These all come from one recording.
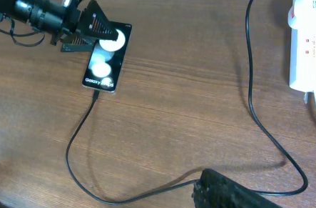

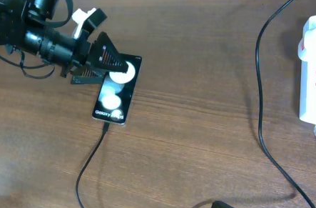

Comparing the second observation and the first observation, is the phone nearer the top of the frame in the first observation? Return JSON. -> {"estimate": "yes"}
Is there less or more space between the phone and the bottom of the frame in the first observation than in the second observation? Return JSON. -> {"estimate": "more"}
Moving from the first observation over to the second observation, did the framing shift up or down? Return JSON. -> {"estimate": "up"}
